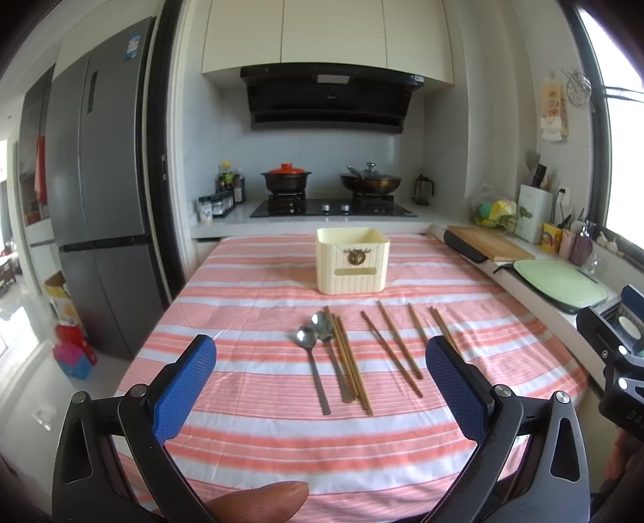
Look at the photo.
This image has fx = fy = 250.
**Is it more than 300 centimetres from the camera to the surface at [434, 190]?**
nope

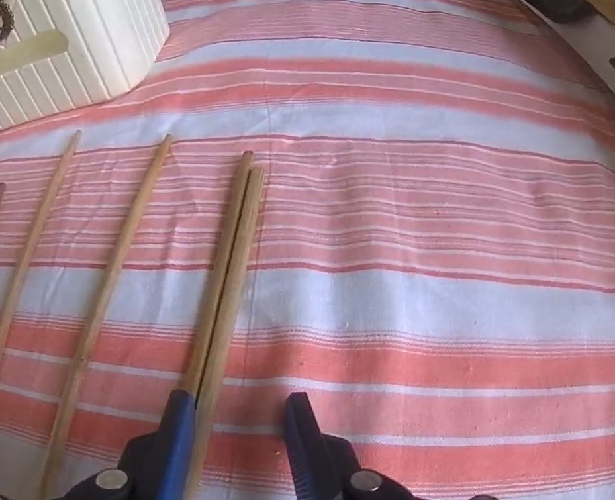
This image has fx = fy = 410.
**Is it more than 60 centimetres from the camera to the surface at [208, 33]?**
nope

